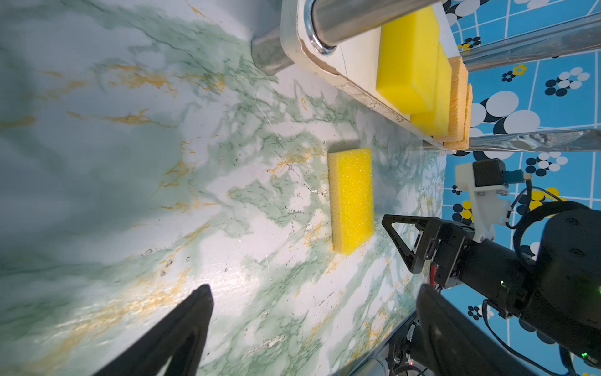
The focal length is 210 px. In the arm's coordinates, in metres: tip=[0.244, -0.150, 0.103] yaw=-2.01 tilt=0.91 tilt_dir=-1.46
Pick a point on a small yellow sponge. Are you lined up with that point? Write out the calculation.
Small yellow sponge: pixel (349, 165)
Spot straight below the gripper: (218, 244)
Error right in the picture ~ 0.150 m
Error up in the picture ~ 0.055 m
Picture right, in the arm's axes = (cos(yaw), sin(yaw)) = (cos(-2.01), sin(-2.01)) = (-0.425, -0.905)
Picture up, in the arm's axes = (-sin(yaw), cos(yaw)) = (0.905, -0.425)
Move = error right * picture right + error up * picture up = 0.150 * (-0.425, -0.905) + 0.055 * (0.905, -0.425) = (-0.014, -0.159) m
Target = tip + move = (0.244, -0.150) + (-0.014, -0.159) = (0.230, -0.309) m
Distance to move = sqrt((-0.014)**2 + (-0.159)**2) = 0.160 m
Lined up (within 0.02 m)? 0.160 >= 0.02, so no
